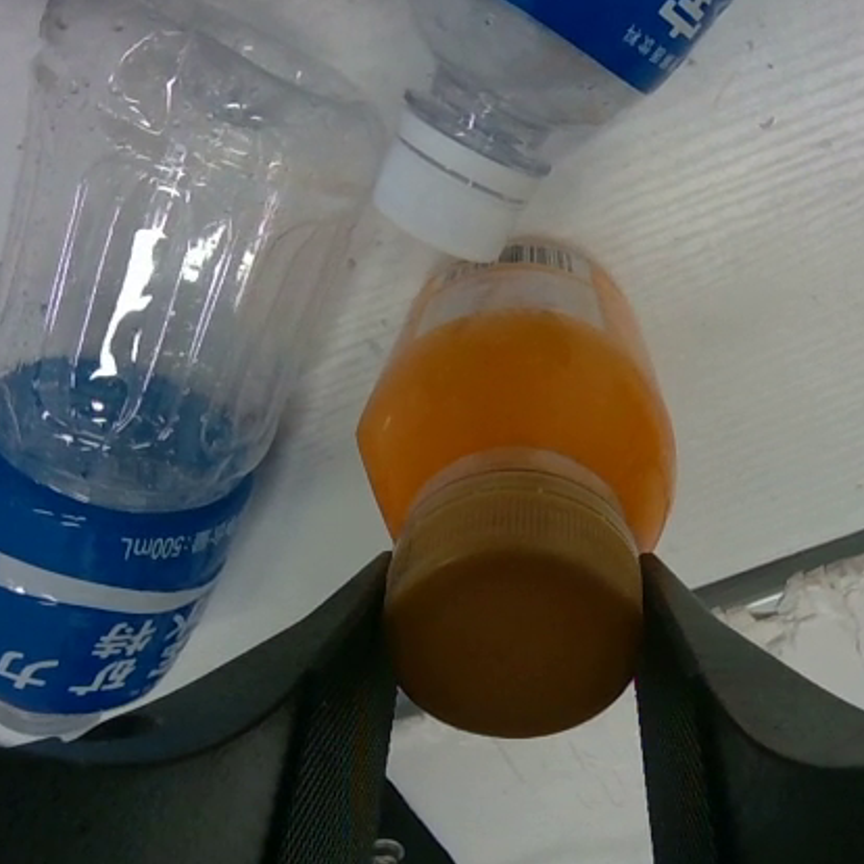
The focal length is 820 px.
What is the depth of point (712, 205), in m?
0.20
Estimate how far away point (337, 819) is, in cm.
10.2
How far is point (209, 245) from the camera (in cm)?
15.5
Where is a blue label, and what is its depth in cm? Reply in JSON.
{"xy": [67, 602], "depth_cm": 17.9}
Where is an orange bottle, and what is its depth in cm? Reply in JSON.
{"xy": [516, 430], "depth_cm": 14.4}
